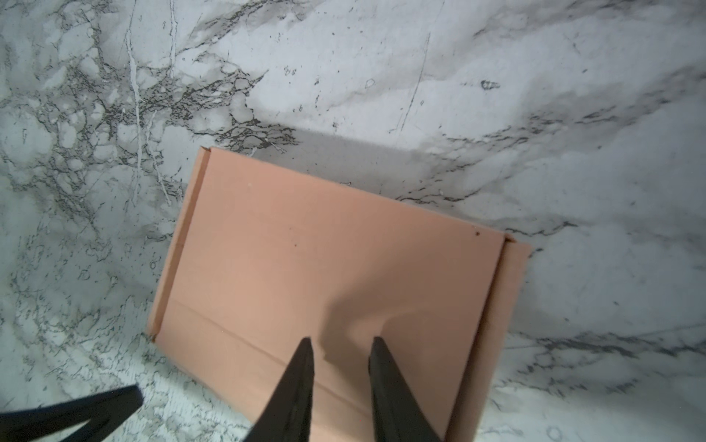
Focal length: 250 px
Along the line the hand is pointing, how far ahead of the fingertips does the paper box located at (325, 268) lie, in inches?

0.7 in

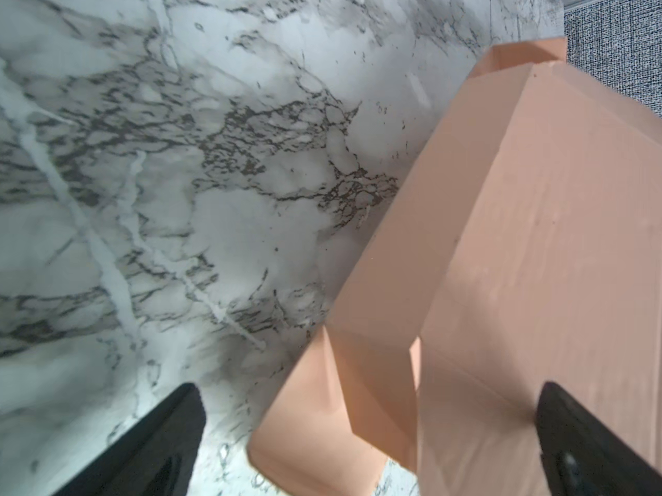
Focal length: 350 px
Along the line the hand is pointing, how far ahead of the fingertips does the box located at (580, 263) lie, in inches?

1.5 in

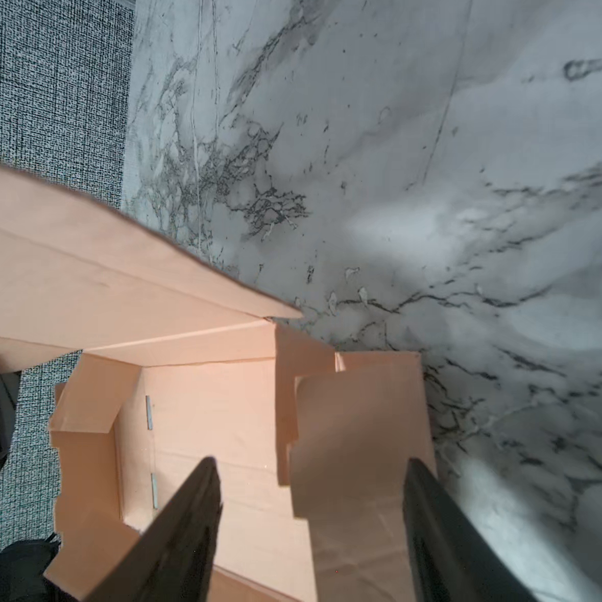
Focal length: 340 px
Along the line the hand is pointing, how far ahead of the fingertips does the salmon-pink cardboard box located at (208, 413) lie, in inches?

3.6 in

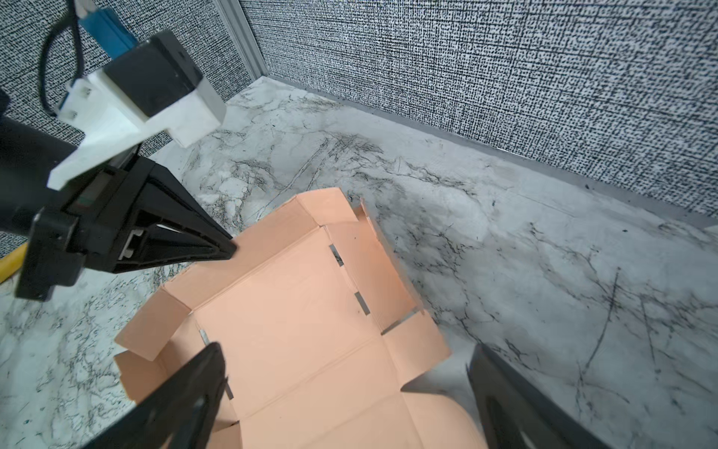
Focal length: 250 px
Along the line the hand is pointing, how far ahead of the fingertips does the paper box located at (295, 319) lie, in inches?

3.6 in

